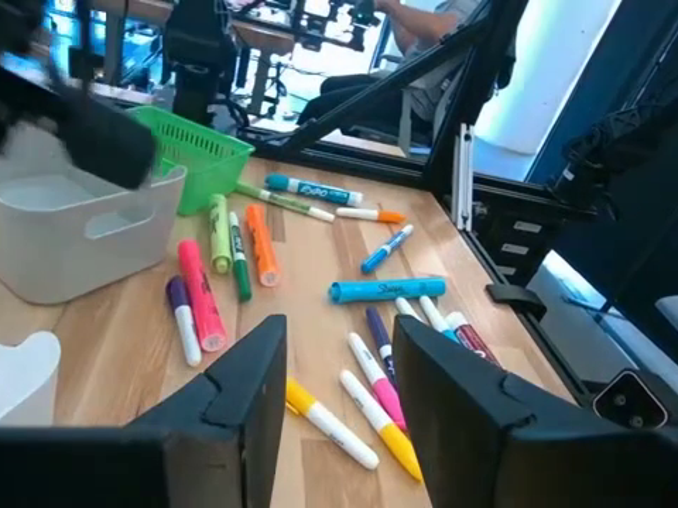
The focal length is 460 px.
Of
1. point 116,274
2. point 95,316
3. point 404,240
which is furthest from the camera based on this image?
point 404,240

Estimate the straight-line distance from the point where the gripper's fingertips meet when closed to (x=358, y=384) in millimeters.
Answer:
216

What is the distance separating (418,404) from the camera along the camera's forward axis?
0.091 metres

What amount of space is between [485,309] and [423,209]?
0.703 ft

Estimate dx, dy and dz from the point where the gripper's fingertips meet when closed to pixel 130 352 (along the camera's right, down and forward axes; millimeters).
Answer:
(-138, 44, 180)

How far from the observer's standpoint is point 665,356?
2.124 metres

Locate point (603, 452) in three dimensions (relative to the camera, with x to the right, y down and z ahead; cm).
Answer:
(2.5, 1.9, 4.5)

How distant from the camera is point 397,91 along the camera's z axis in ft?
2.002

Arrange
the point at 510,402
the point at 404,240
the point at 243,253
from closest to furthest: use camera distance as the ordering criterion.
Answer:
the point at 510,402
the point at 243,253
the point at 404,240

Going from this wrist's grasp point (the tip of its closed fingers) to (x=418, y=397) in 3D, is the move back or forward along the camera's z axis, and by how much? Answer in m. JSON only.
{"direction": "back", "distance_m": 0.019}

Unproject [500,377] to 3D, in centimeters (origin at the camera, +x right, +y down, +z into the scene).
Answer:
(2.6, 2.0, 7.6)

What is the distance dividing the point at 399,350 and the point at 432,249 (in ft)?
1.478

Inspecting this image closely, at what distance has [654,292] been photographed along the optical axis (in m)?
2.187

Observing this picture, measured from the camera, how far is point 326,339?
356 mm

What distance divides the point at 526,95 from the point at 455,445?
3.911 metres

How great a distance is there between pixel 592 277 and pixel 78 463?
9.228 feet

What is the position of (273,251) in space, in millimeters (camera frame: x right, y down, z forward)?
(-64, -2, 441)

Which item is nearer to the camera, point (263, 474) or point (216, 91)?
point (263, 474)

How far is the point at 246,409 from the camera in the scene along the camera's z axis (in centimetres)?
6.2

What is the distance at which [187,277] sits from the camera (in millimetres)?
351

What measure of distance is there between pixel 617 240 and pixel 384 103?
2.196 metres

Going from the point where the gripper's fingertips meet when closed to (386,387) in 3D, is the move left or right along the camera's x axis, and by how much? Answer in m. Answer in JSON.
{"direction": "right", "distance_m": 0.031}

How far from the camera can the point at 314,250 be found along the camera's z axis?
1.522 ft

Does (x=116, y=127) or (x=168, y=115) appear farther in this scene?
(x=168, y=115)

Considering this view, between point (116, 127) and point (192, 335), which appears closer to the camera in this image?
point (116, 127)

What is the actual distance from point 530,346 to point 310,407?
237 mm

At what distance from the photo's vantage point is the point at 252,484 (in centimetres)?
6.6
